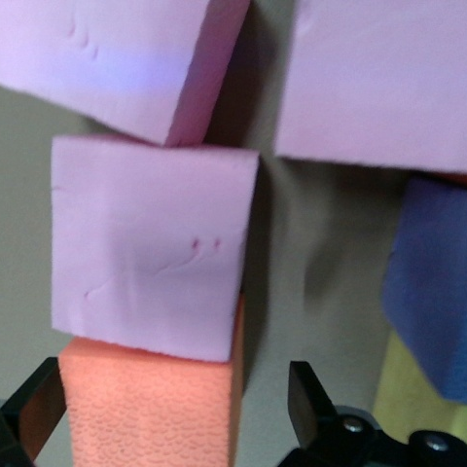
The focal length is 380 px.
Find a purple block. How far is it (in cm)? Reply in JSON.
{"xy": [457, 292], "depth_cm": 10.4}
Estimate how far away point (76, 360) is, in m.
0.122
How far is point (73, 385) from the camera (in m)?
0.125
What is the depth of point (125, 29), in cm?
9.8
